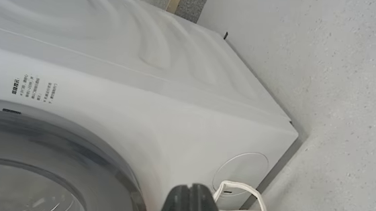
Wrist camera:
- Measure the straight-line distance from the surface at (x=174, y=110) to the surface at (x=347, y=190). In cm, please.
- 30.1 centimetres or so.
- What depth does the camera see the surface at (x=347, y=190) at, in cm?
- Roughly 51.2 centimetres.
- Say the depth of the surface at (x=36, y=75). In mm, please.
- I'd say 401 millimetres.
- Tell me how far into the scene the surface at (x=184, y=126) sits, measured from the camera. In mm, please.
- Estimated at 497 millimetres.
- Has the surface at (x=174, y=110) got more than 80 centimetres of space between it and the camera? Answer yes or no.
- no
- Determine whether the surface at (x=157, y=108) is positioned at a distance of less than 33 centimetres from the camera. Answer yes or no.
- no
